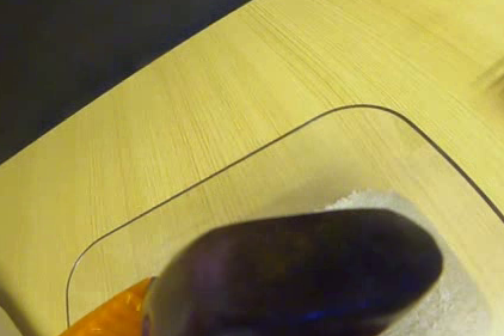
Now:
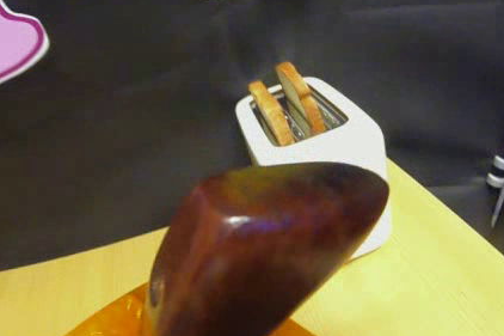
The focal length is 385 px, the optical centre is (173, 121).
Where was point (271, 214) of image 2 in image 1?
on the gripper
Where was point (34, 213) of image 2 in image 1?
out of view
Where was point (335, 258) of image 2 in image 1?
on the gripper
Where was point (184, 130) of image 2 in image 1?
out of view
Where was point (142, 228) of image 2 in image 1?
out of view
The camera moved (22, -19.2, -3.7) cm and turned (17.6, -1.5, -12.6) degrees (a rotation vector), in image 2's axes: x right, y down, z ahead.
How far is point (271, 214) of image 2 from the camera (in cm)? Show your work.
In image 1: it moves with the camera, so can't triangulate
Depth: about 5.5 cm
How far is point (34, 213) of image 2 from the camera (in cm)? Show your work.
In image 1: out of view, so can't triangulate
Depth: about 48.2 cm
